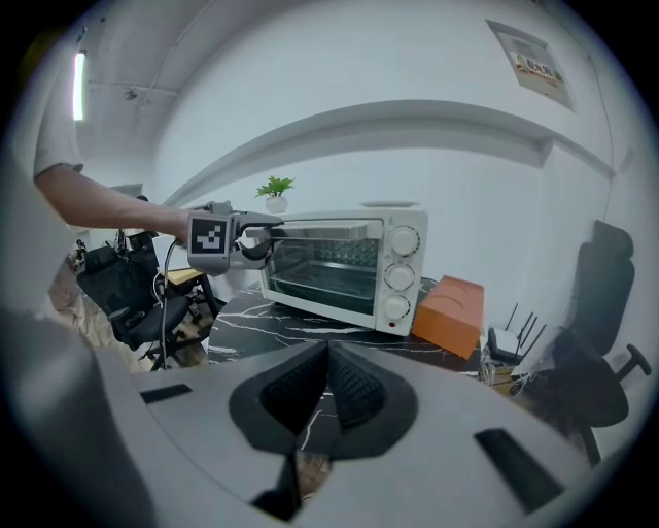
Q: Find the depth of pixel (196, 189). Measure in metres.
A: 1.311 m from the camera.
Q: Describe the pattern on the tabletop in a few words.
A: black marble with white veins
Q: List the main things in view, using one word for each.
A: oven, plant, box, table, chairs, router, gripper, arm, light
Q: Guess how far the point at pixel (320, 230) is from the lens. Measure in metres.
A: The depth is 0.253 m.
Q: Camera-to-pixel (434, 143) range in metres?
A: I'd say 0.537 m.
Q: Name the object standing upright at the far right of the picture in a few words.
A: a dark office chair
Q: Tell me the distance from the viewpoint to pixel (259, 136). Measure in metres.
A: It's roughly 0.701 m from the lens.
